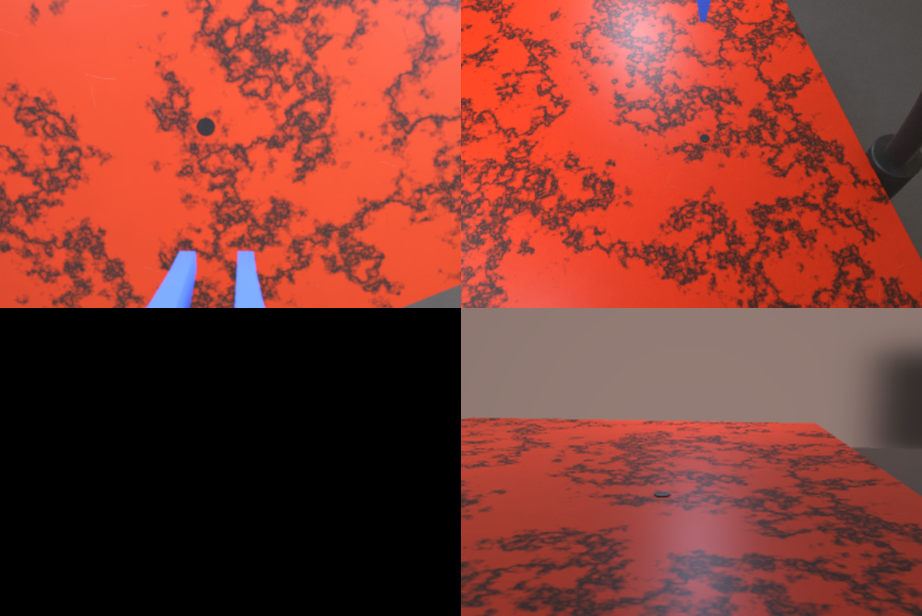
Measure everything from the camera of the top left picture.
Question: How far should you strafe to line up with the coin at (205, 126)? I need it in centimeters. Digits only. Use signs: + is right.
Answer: -3.0

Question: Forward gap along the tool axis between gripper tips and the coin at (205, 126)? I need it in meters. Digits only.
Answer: 0.272

